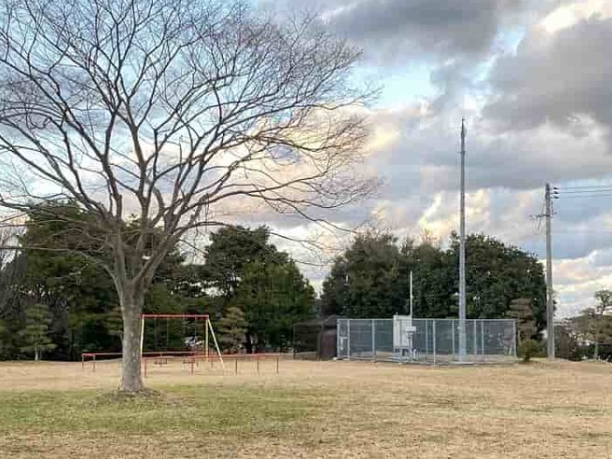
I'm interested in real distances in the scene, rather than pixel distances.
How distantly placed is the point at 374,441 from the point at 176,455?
2186mm

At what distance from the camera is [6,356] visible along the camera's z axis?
31.6 metres

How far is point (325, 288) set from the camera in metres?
45.0

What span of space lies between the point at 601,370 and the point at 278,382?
10.4 m

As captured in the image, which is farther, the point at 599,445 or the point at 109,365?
the point at 109,365

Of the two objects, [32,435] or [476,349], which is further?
[476,349]

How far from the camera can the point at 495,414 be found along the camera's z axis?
11.0 meters

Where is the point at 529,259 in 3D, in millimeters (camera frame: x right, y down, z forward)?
(10893, 1526, 37883)

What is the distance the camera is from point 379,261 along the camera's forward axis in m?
42.0

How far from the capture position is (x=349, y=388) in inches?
605

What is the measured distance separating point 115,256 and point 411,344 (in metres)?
16.6

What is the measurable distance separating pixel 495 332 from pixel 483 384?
415 inches

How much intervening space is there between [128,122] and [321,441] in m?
6.31

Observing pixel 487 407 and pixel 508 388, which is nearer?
pixel 487 407

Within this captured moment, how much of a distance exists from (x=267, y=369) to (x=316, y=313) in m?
18.9

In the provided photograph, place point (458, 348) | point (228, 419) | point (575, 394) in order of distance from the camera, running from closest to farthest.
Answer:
point (228, 419), point (575, 394), point (458, 348)

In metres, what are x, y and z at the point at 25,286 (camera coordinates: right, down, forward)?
(-11.87, 2.42, 32.41)

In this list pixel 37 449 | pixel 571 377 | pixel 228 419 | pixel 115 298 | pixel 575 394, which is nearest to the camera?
pixel 37 449

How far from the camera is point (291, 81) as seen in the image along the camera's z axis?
1229 cm

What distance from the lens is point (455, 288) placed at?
38.8 metres

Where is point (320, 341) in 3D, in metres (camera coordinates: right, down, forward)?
(0.60, 4.88, 33.24)

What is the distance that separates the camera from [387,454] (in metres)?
7.42

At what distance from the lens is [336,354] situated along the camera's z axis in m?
30.3
